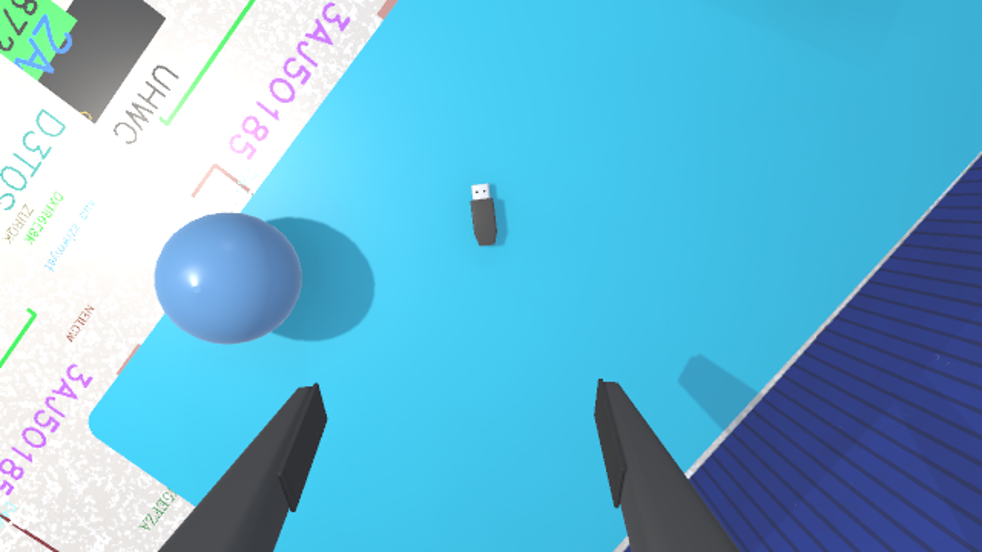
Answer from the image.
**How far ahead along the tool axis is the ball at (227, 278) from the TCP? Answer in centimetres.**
8.1cm or so.

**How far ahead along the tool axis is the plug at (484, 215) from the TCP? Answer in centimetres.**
13.4cm or so.

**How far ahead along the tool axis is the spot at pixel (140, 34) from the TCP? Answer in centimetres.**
17.3cm or so.

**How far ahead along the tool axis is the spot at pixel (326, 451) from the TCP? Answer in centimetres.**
9.1cm or so.

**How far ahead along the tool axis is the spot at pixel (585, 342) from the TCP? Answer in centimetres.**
11.6cm or so.

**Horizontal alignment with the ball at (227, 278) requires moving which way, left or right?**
Left.

